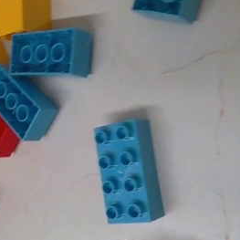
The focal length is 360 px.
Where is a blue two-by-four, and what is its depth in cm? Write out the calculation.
Pixel: (129, 172)
Edge pixels: (120, 121), (136, 222)
Size in the image = sqrt((136 - 120)^2 + (222 - 121)^2) = 102 px
Real size: about 6.2 cm
Depth = focal length * real size / size in the image = 360 * 6.2 / 102 = 21.9 cm
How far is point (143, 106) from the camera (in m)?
0.23
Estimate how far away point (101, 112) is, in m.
0.26
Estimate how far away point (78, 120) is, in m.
0.27
